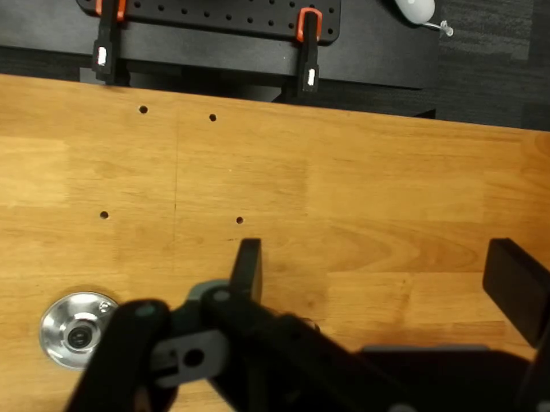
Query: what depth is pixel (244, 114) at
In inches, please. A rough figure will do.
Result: About 20 inches from the camera.
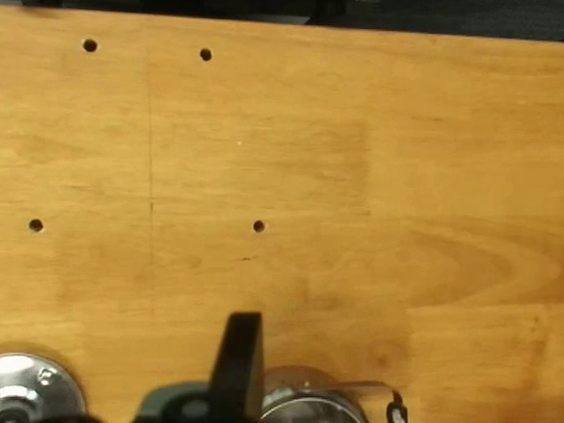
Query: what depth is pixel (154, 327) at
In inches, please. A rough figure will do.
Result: About 21 inches from the camera.
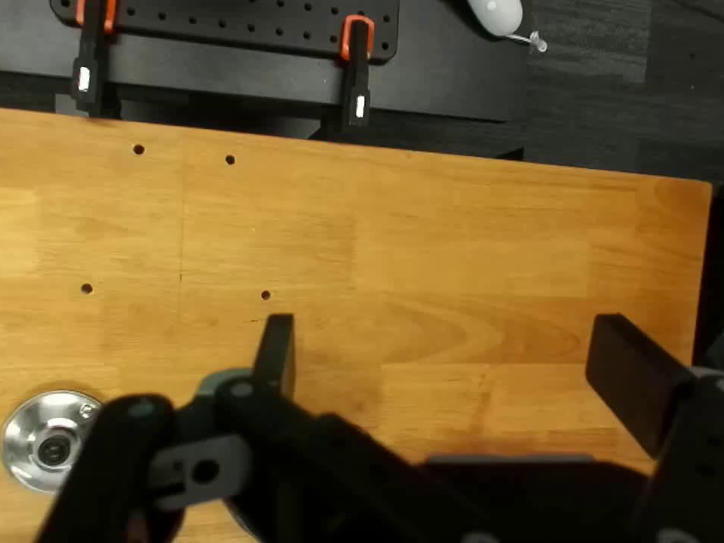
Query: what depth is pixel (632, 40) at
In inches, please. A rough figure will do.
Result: About 56 inches from the camera.
